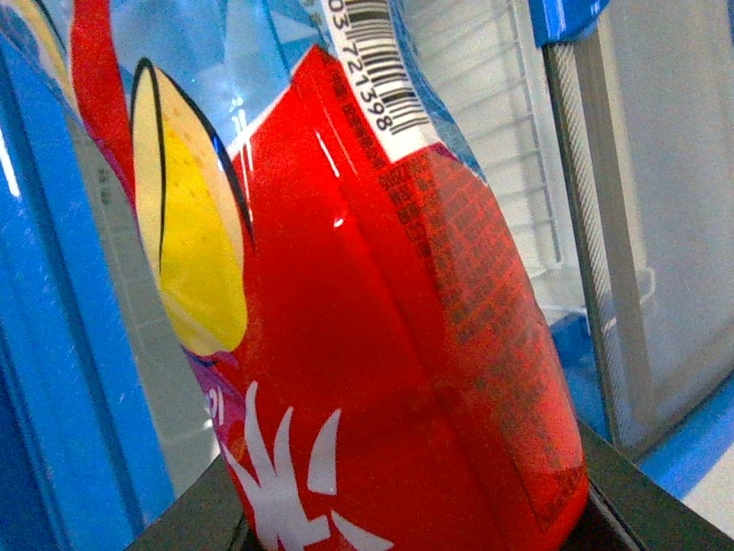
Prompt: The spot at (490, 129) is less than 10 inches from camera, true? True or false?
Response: false

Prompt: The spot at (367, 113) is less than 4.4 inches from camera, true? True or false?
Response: true

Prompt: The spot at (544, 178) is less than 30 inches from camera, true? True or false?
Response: true

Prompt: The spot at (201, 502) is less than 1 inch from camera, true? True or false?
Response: false

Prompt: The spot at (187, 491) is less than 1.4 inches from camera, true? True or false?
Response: false

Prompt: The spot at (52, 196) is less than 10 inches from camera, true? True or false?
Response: true

